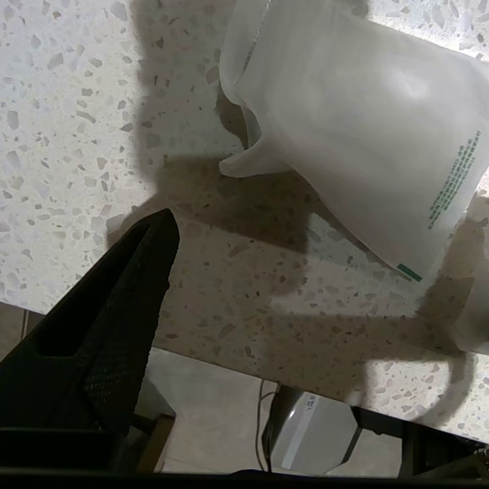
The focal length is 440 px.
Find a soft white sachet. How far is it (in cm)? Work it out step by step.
Location: (370, 142)
Edge pixels: (223, 46), (478, 183)
Apparent span = sqrt((478 - 223)^2 + (183 - 46)^2) = 289 px
Physical span: about 8.2 cm
Distance from the camera = focal length * physical span / apparent span = 440 * 8.2 / 289 = 12.5 cm
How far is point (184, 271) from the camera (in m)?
0.153
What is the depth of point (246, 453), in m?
1.386
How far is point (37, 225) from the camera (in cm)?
14.9
